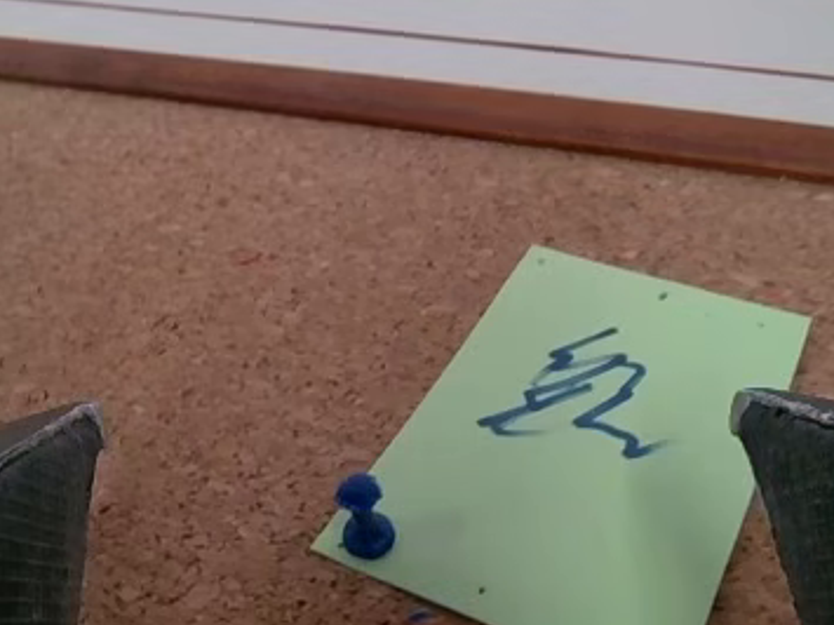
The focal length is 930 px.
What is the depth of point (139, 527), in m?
0.139
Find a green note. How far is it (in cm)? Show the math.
Pixel: (565, 459)
Edges: (435, 385), (746, 512)
Span in pixels = √((746 − 435)² + (512 − 385)²) = 336 px
Real span ≈ 5.0 cm
Depth = focal length × real span ÷ span in pixels = 930 × 5.0 ÷ 336 = 13.8 cm
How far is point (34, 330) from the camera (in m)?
0.173
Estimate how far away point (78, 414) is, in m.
0.100
